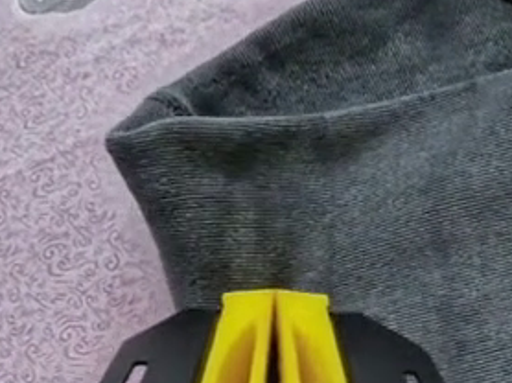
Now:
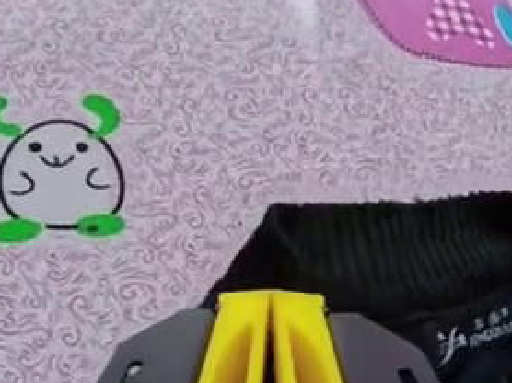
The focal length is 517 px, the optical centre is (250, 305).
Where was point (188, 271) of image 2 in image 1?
out of view
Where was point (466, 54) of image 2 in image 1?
out of view
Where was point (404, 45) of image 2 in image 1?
out of view
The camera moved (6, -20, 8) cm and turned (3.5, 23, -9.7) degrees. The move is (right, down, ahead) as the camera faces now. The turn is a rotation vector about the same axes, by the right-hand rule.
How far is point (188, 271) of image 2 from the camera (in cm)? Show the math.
Same point in image 1: out of view, so can't triangulate
Depth by eye ≈ 23.1 cm
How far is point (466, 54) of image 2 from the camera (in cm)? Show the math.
Same point in image 1: out of view, so can't triangulate
Depth by eye ≈ 31.2 cm
